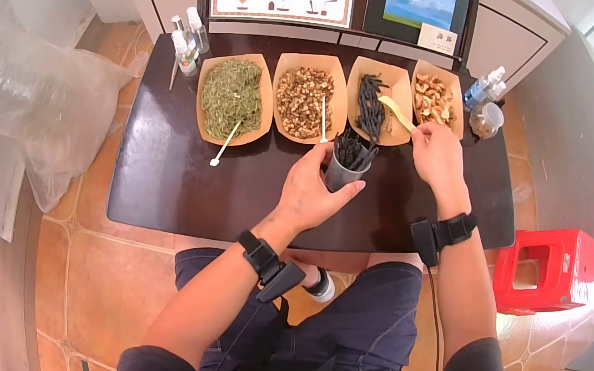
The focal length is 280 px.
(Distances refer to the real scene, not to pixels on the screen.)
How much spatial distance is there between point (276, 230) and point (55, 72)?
908mm

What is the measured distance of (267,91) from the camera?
1.447 ft

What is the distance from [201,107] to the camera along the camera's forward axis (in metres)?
0.417

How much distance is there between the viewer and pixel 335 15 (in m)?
0.495

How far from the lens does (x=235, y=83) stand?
42.1 centimetres

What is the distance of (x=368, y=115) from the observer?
0.464 m

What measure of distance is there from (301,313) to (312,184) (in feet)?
2.081

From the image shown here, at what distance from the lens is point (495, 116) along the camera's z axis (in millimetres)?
436

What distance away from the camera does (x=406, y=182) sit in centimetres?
49.7

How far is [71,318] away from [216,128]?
1.132 m

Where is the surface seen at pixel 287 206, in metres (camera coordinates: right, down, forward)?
(-0.013, 0.028, 0.377)

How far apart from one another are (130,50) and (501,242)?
1551 mm

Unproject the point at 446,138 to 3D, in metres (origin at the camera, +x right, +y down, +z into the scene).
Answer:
(0.212, -0.063, 0.348)

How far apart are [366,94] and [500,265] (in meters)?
0.943

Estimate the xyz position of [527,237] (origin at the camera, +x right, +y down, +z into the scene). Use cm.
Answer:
(94.5, 23.3, 83.8)

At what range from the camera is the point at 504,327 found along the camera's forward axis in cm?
87.4

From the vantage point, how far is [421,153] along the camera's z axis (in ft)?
1.199
